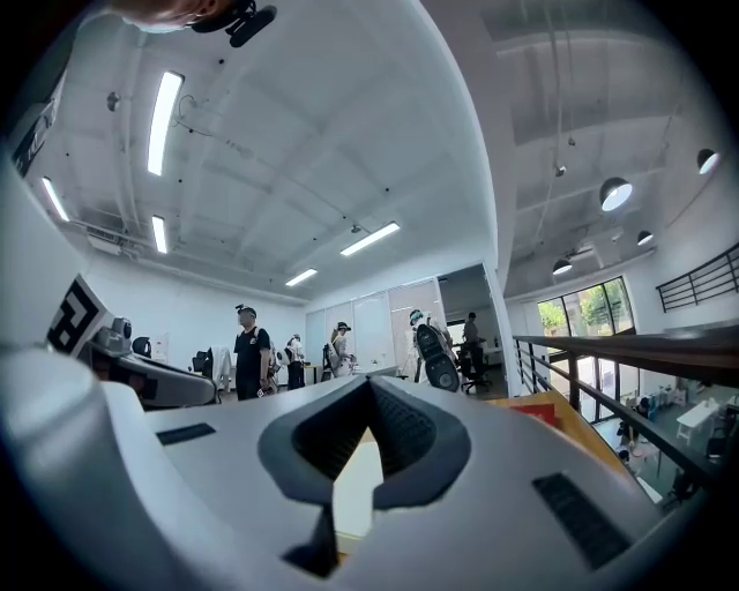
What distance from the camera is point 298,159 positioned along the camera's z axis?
2137 mm

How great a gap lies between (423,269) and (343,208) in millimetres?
1995

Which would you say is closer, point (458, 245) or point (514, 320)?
point (458, 245)

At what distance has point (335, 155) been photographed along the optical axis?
7.063ft

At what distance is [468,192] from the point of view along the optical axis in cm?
273.5

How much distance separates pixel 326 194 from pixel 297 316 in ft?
12.777

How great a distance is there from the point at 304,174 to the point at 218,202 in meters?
1.868

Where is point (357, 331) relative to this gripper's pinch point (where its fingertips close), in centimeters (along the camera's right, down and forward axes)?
(-30.3, 93.9, 398.7)

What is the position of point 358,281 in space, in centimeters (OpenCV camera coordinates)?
(-30.1, -24.8, 442.0)

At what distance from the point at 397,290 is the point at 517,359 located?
9.012 ft

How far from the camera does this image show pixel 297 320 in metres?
5.265

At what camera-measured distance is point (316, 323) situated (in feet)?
16.574

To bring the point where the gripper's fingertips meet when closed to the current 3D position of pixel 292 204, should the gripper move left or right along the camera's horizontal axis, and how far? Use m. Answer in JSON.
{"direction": "left", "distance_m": 1.469}

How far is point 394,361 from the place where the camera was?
11.013 feet

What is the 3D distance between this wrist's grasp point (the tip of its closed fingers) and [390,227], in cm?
264.9

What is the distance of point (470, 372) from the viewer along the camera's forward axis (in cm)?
301.9

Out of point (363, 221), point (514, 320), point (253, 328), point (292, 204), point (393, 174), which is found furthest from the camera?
point (514, 320)

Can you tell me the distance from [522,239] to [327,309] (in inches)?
225.18

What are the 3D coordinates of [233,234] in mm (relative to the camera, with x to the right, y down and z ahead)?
(-3272, -1341, 3425)

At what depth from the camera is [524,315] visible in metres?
4.250

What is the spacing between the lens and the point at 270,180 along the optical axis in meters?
2.383

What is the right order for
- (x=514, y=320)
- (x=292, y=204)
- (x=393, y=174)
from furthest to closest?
(x=514, y=320) > (x=292, y=204) > (x=393, y=174)

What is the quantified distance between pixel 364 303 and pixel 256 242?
311.6 cm

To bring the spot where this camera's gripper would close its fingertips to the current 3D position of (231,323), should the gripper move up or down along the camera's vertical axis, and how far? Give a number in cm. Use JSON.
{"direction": "down", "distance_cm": 83.7}

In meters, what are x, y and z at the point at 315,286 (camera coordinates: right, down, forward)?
(-1.765, -0.126, 5.468)

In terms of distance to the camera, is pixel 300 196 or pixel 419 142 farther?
pixel 300 196

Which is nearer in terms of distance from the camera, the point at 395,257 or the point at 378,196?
the point at 378,196
